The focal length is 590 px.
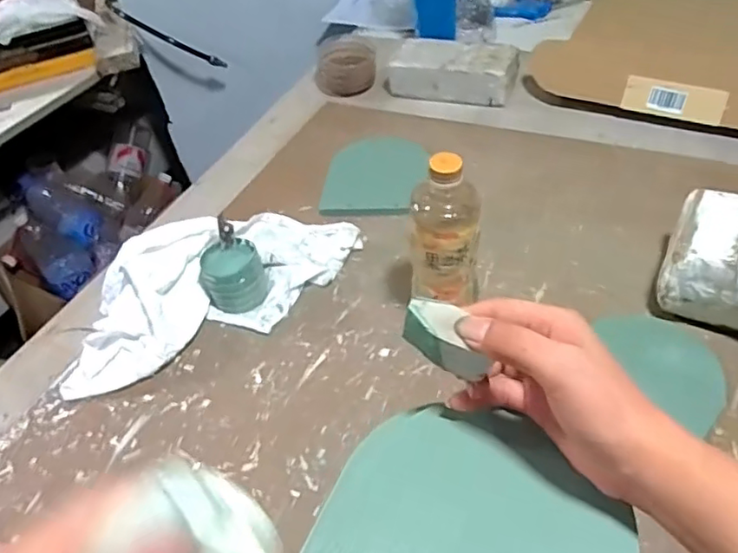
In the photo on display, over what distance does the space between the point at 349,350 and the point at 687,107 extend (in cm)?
63.9

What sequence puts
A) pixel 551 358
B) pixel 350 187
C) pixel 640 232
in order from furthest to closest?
pixel 350 187 → pixel 640 232 → pixel 551 358

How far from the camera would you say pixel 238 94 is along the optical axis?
160.4cm

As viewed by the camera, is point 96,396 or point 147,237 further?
point 147,237

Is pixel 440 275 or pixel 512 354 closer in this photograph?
pixel 512 354

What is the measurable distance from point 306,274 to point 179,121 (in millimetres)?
1019

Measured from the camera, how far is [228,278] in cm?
68.2

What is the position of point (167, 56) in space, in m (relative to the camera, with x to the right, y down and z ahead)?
(-0.479, -0.525, 1.450)

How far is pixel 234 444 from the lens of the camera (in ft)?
1.952

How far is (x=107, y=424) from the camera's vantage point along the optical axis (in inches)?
24.64

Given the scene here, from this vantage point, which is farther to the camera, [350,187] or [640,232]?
[350,187]

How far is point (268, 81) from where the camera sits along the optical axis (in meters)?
1.606

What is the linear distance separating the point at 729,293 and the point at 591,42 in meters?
0.539

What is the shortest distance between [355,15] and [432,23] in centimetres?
38.9

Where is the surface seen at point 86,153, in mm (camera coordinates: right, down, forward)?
(-809, -352, 1756)

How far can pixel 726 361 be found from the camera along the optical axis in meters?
0.599

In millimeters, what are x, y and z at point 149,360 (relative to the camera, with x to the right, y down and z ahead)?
(-240, 92, 666)

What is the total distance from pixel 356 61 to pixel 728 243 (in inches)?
27.39

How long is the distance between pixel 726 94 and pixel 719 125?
0.044 meters

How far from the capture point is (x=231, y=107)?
5.301 ft

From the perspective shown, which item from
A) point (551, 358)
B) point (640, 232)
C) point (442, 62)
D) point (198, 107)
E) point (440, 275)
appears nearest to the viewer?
point (551, 358)

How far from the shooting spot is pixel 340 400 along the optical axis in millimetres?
614

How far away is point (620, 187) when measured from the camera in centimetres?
79.1
